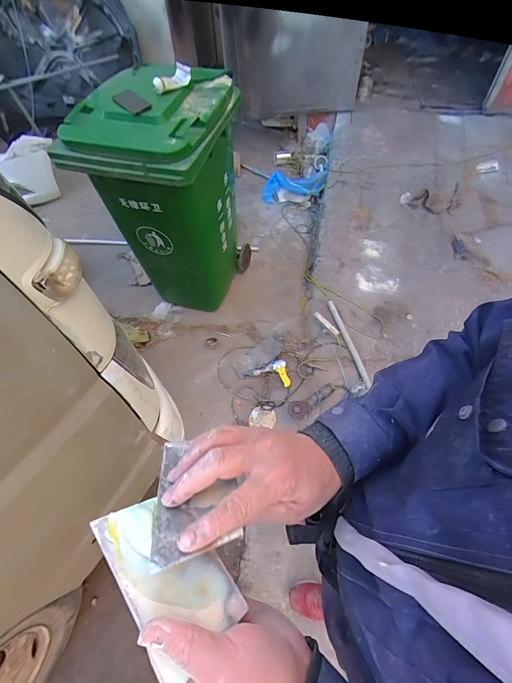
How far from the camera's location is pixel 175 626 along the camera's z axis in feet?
0.760

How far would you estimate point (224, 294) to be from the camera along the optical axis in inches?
76.62

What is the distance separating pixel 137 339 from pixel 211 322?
44.3cm

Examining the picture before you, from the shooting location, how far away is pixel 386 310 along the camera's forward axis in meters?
1.754

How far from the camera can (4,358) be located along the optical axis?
0.478 m

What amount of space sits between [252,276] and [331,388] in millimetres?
926

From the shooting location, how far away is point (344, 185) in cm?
211.2

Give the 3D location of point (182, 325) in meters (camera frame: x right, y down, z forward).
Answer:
(-0.445, -0.098, 1.914)

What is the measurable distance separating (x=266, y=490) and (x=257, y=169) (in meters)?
2.730

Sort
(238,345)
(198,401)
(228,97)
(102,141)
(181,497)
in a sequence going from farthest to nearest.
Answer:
(238,345) > (198,401) > (228,97) > (102,141) > (181,497)

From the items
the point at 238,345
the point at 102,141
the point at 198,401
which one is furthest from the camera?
the point at 238,345

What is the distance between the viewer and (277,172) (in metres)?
2.522

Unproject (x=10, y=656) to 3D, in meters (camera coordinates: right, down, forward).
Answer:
(-0.667, 0.856, 0.865)

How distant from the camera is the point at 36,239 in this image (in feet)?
1.752

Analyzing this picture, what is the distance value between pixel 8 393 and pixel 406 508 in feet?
1.956

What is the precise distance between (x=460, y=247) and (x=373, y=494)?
77.43 inches

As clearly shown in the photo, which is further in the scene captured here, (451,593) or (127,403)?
(127,403)

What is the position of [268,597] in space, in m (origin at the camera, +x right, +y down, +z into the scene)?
(0.046, 0.942, 1.172)

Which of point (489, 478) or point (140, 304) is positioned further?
point (140, 304)

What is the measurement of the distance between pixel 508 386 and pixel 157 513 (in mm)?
304

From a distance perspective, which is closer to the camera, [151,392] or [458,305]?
[151,392]

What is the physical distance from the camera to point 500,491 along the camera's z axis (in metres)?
0.188

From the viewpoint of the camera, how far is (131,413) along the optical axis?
0.812m
